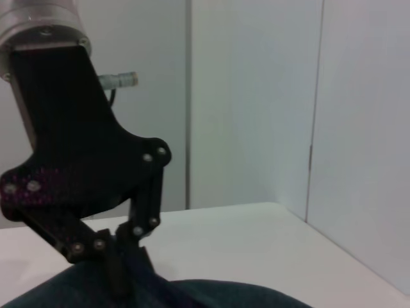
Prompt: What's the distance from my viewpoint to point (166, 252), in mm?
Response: About 627 millimeters

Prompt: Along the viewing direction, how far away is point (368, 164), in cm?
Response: About 56.6 centimeters

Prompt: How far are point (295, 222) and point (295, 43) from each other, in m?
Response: About 0.332 meters

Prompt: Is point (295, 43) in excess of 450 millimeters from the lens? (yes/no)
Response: Yes

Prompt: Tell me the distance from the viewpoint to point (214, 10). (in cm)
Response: About 109.6 centimeters

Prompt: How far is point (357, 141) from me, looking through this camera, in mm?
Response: About 585 millimeters

